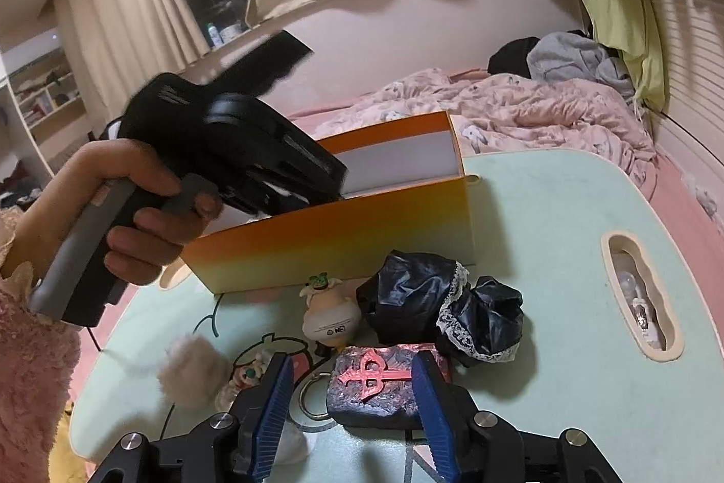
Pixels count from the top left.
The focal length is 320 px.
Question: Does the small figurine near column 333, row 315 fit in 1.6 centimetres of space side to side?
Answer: no

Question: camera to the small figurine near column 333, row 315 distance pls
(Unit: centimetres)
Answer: The small figurine near column 333, row 315 sits about 18.4 centimetres away.

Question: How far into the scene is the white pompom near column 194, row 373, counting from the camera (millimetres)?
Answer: Roughly 202 millimetres.

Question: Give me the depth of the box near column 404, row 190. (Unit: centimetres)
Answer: Roughly 17.7 centimetres.

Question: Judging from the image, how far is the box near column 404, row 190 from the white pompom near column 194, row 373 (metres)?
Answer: Roughly 0.189 metres in a straight line.

